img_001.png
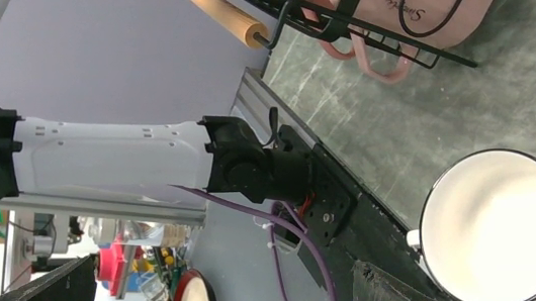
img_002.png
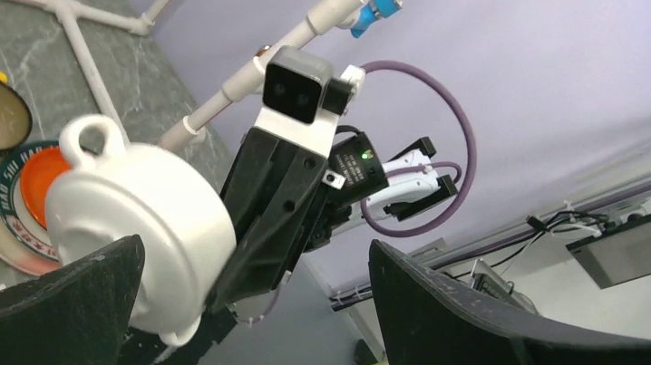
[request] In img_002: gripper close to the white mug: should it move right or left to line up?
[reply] left
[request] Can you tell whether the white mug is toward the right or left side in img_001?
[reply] right
